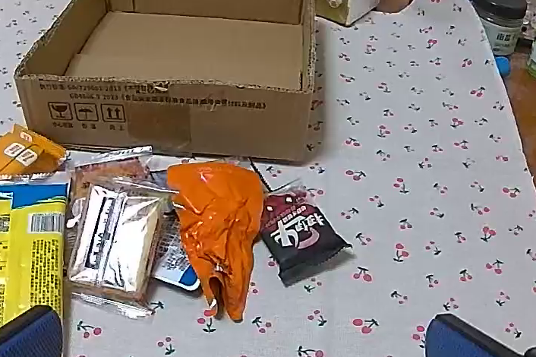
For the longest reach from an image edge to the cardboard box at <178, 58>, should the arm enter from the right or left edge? right
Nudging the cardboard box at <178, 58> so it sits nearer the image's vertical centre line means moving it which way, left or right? right
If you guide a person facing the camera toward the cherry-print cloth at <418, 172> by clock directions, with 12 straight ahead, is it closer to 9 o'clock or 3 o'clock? 9 o'clock
